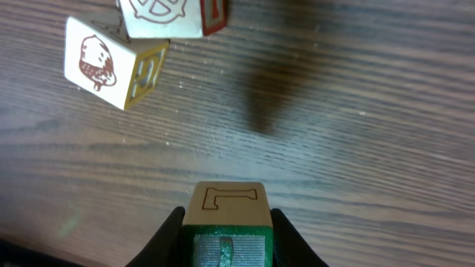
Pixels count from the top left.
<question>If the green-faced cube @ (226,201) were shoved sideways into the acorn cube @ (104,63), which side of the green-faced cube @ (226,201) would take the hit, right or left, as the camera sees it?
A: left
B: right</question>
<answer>A</answer>
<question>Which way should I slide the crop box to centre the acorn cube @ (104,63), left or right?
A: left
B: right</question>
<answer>A</answer>
